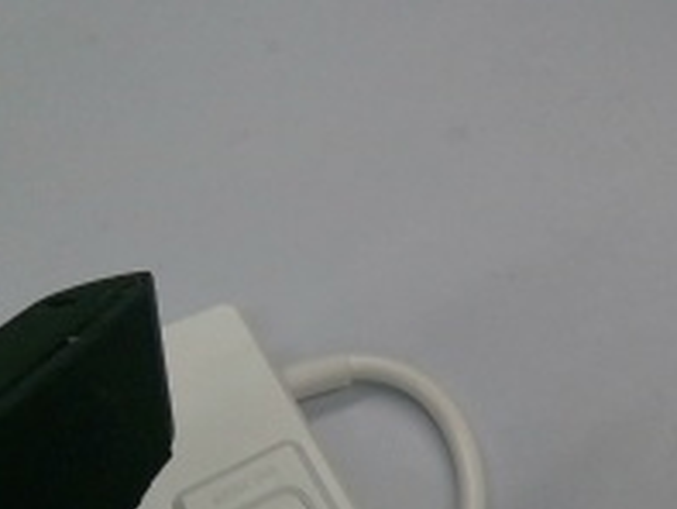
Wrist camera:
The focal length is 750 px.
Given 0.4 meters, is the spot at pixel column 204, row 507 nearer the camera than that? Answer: Yes
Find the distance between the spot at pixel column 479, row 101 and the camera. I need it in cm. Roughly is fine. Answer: 28 centimeters
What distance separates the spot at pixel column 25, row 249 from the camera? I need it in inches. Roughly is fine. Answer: 9 inches
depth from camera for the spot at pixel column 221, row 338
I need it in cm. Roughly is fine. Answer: 19 centimeters
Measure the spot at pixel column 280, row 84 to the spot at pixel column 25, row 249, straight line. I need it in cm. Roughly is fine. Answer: 10 centimeters
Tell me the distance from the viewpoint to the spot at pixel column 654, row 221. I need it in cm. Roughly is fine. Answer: 25 centimeters
